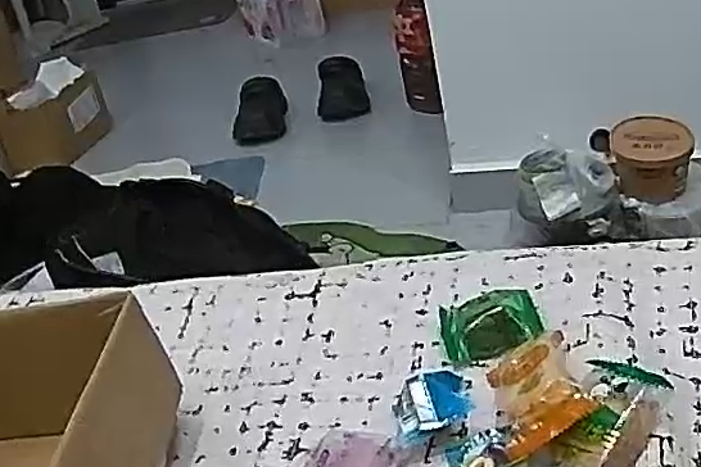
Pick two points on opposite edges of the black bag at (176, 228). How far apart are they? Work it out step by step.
True size ~ 34.0 cm
Edges: (57, 240), (272, 220)
Size in pixels = sqrt((272 - 57)**2 + (240 - 220)**2) = 216 px
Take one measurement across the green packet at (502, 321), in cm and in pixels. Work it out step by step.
True size ~ 6.1 cm
Edges: (443, 343), (536, 309)
Size in pixels = sqrt((536 - 443)**2 + (343 - 309)**2) = 99 px
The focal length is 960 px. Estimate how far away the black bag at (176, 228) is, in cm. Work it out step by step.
Depth = focal length * true size / size in pixels = 960 * 34.0 / 216 = 151.1 cm
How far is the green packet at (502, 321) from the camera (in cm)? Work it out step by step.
Depth = focal length * true size / size in pixels = 960 * 6.1 / 99 = 59.2 cm
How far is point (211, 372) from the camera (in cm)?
64.9
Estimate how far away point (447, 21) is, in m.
1.49
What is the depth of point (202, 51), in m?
2.77
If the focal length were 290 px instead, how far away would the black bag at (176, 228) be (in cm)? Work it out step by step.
Depth = focal length * true size / size in pixels = 290 * 34.0 / 216 = 45.6 cm
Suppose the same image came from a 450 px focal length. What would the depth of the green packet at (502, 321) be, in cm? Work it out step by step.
Depth = focal length * true size / size in pixels = 450 * 6.1 / 99 = 27.7 cm
